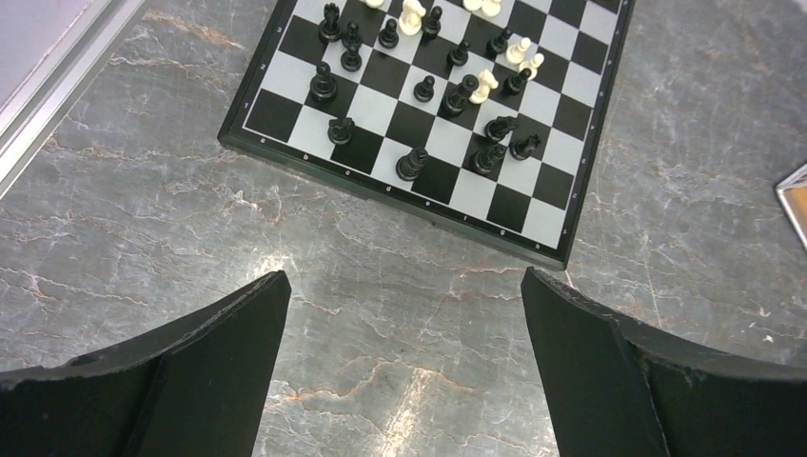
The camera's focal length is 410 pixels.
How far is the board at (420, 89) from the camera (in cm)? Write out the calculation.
Physical span: about 28.4 cm
Opposite edges: (257, 47), (599, 136)
Apparent span = sqrt((599 - 257)^2 + (136 - 47)^2) = 353 px
Depth = focal length * physical span / apparent span = 410 * 28.4 / 353 = 33.0 cm
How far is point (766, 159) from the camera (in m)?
0.410
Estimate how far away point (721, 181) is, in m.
0.395
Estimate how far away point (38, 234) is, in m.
0.268
